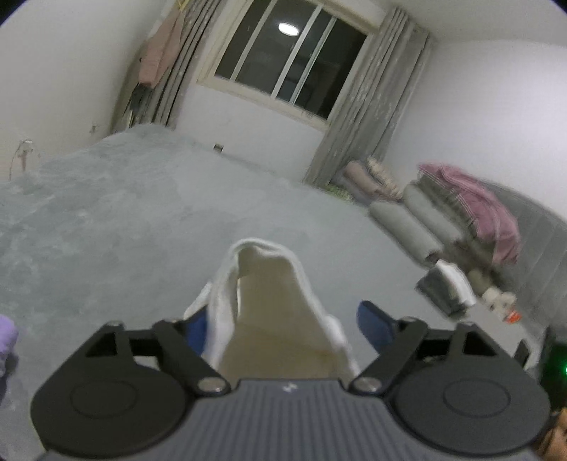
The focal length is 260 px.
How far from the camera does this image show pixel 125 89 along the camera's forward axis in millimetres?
1699

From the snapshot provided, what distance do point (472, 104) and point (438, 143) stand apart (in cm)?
52.7

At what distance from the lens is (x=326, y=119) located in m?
2.607

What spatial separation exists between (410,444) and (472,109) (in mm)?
2560

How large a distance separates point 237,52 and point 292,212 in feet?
7.077

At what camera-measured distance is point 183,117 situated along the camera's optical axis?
2.120 m

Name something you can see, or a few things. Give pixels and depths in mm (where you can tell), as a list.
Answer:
- pink blanket (493, 213): 933 mm
- garment (269, 301)

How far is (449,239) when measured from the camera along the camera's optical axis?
1.057 metres

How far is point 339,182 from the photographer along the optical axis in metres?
2.491

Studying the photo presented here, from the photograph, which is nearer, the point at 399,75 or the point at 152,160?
the point at 152,160

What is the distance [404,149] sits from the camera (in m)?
2.438

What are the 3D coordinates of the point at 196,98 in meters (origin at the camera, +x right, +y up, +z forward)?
(-0.867, 1.333, 2.072)

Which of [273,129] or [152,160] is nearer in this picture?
[152,160]

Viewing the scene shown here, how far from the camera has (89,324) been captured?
21.5cm

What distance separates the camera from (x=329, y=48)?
2242mm

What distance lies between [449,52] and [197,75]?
2.620 meters

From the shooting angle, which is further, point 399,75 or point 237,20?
point 399,75

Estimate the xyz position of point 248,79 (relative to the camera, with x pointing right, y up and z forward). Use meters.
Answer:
(-0.409, 1.610, 2.233)
